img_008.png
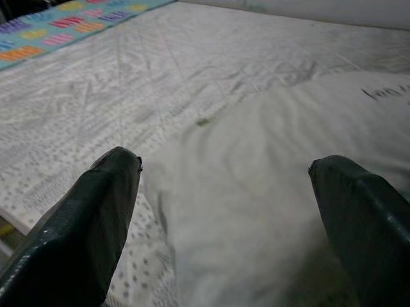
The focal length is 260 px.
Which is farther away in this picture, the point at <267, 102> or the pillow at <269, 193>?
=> The point at <267, 102>
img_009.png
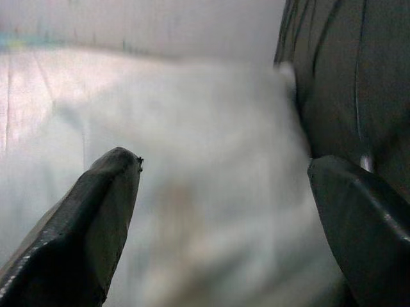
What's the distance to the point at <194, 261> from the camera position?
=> Approx. 13.2 cm
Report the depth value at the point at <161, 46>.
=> Approx. 92.6 cm
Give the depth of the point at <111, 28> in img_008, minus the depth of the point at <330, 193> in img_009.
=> 108.1 cm
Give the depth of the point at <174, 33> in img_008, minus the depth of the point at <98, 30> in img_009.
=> 16.5 cm
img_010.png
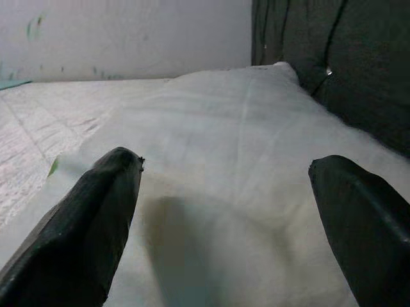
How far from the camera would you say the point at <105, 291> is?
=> Approx. 7.3 cm
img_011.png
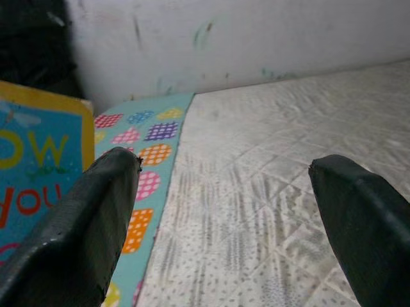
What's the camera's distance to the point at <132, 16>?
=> Approx. 117.9 cm
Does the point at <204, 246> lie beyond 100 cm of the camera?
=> No
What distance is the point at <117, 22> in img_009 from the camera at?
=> Approx. 90.5 cm
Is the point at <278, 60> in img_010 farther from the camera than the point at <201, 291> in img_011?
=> Yes
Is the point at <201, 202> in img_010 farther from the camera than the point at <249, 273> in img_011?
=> No
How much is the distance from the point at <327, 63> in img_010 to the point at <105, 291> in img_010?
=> Approx. 40.6 cm
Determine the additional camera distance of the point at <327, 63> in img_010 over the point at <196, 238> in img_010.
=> Approx. 26.9 cm
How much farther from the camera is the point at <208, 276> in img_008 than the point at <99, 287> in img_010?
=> 16.6 cm
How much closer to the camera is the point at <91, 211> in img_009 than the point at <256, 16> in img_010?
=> 88.3 cm
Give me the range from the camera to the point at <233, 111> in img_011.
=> Approx. 105.9 cm
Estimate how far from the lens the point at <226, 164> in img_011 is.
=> Approx. 76.0 cm
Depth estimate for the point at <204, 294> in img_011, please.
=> Approx. 44.7 cm
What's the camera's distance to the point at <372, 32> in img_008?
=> Approx. 104.2 cm
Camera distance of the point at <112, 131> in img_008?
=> Approx. 60.3 cm
